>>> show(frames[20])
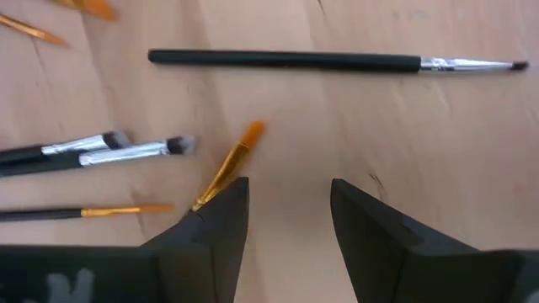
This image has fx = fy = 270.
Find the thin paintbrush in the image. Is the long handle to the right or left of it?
Right.

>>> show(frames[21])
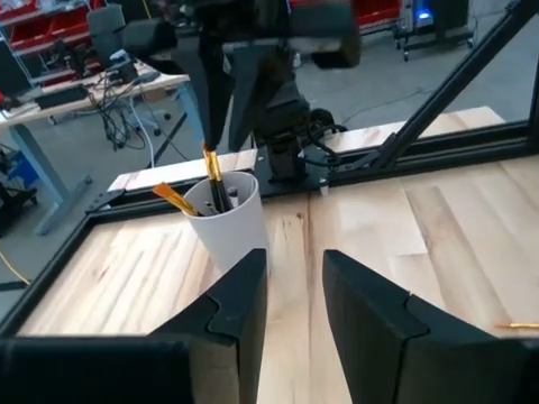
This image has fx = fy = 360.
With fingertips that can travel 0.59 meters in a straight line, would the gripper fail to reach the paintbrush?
No.

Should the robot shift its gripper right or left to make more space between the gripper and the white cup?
Right.

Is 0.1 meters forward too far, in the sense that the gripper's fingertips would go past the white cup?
No.

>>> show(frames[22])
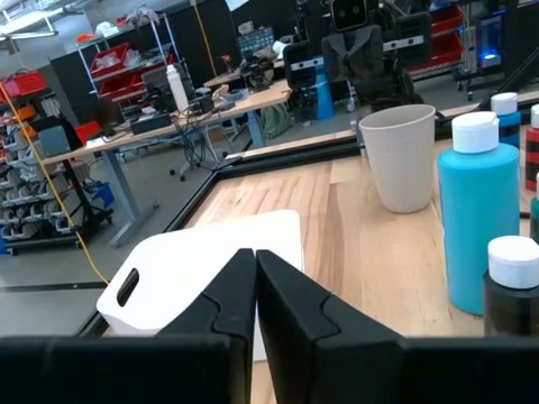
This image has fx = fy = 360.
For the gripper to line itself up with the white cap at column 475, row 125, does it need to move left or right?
Right.

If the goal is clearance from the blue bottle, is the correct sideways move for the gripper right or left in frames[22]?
Left.

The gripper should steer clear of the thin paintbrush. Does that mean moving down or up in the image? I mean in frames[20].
Down.

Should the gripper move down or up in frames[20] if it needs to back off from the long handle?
Down.

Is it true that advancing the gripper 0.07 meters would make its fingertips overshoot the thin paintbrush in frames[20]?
Yes.

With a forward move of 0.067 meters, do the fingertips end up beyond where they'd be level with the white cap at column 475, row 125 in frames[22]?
No.

